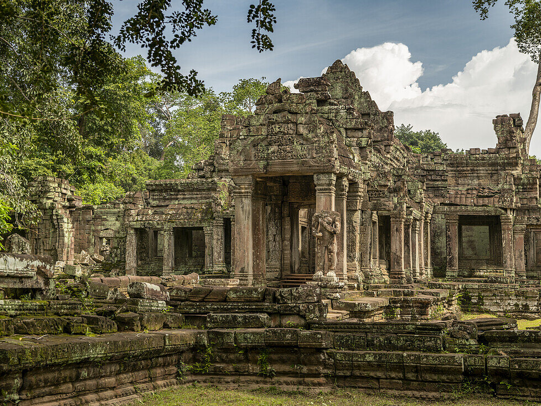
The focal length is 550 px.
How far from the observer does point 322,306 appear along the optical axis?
7245mm

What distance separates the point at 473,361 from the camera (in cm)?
609

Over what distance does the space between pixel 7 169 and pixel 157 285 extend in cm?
1027

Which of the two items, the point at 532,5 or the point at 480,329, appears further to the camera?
the point at 532,5

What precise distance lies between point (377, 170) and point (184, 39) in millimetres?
12508

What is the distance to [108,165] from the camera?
30.1 metres

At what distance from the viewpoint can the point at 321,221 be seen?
11.5 metres

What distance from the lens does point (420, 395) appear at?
19.6ft

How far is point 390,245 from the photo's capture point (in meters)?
17.4

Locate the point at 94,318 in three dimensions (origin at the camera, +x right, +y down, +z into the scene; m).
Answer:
(-1.96, 1.29, 6.20)

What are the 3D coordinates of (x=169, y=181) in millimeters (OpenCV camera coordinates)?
(-4136, -859, 22606)

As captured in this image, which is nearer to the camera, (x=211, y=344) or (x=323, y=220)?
(x=211, y=344)

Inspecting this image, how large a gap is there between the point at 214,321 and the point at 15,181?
11.6 m

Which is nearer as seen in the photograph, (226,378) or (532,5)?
(226,378)

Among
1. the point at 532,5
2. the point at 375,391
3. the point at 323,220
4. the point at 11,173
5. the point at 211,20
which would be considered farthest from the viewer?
the point at 11,173

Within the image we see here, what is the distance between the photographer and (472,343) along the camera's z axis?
6.53 metres

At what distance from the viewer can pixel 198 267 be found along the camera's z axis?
23756 millimetres

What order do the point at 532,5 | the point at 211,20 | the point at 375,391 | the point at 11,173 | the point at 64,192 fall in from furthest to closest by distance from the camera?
the point at 64,192, the point at 11,173, the point at 532,5, the point at 375,391, the point at 211,20

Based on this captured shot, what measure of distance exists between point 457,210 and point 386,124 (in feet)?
14.9

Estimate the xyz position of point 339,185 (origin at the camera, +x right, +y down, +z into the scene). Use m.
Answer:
(1.57, -0.39, 12.49)

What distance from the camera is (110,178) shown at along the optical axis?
30.7 m

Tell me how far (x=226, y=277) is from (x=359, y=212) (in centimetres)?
562

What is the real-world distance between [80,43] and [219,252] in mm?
13554
